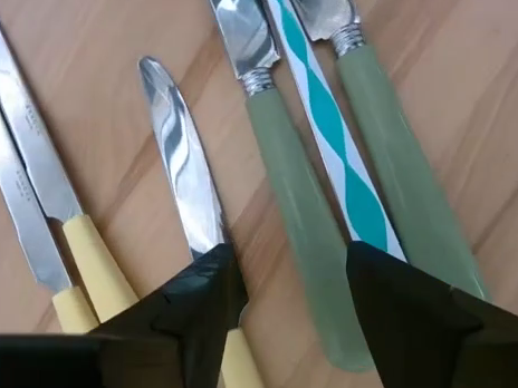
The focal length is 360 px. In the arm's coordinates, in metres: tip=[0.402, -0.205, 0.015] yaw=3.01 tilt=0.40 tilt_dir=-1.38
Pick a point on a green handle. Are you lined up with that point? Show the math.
Green handle: pixel (438, 251)
Going straight down, the gripper lands at: (289, 254)
Error right in the picture: about 0.046 m
Error up in the picture: about 0.001 m
Picture right, in the arm's axes = (cos(yaw), sin(yaw)) = (cos(3.01), sin(3.01)) = (-0.991, 0.131)
Picture up, in the arm's axes = (-sin(yaw), cos(yaw)) = (-0.131, -0.991)
Move = error right * picture right + error up * picture up = 0.046 * (-0.991, 0.131) + 0.001 * (-0.131, -0.991) = (-0.046, 0.005) m
Goal = tip + move = (0.402, -0.205) + (-0.046, 0.005) = (0.356, -0.200) m
Distance to move = sqrt((-0.046)^2 + 0.005^2) = 0.046 m
Lined up (within 0.02 m)? 0.046 >= 0.02, so no
